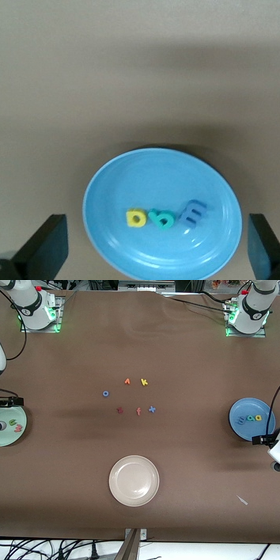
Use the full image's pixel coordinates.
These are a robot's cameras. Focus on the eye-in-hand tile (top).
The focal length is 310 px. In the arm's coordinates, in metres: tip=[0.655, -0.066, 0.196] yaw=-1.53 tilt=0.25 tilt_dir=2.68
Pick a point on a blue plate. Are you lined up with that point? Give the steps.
Blue plate: at (103, 243)
Spot straight below the gripper: (189, 105)
Error right in the image: about -0.114 m
Error up in the image: about -0.186 m
Image right, in the arm's axes = (cos(yaw), sin(yaw)) = (cos(-1.53), sin(-1.53)) = (0.041, -0.999)
Image up, in the arm's axes = (-sin(yaw), cos(yaw)) = (0.999, 0.041)
Move = error right * image right + error up * image up = -0.114 * (0.041, -0.999) + (-0.186) * (0.999, 0.041) = (-0.190, 0.106) m
New position = tip + move = (0.655, -0.066) + (-0.190, 0.106) = (0.465, 0.040) m
Length of the move = sqrt((-0.190)^2 + 0.106^2) = 0.218 m
Lined up (within 0.02 m)? 0.218 >= 0.02, so no
